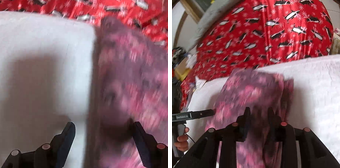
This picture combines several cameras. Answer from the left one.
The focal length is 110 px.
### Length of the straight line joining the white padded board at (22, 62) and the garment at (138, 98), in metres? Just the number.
0.178

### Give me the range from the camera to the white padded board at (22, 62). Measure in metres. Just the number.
0.159

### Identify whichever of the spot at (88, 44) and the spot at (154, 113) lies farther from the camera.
spot at (88, 44)

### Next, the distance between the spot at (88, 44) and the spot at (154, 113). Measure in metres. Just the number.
0.170

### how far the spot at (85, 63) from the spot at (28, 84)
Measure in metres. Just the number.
0.094

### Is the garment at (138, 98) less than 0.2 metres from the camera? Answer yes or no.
Yes.

